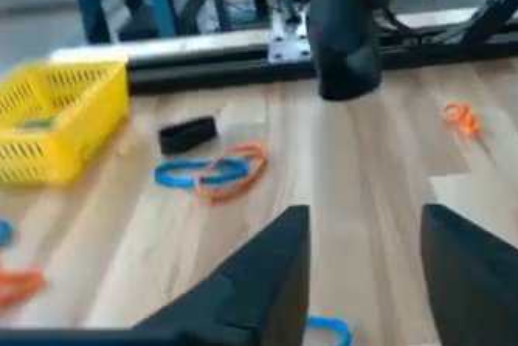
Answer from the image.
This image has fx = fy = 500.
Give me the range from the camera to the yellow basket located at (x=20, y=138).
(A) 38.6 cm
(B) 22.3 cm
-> A
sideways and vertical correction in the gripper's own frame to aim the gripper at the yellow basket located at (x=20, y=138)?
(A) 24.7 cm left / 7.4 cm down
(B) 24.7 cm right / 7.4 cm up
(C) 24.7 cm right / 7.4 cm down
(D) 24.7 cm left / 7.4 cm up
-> A
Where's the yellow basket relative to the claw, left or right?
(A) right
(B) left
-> B
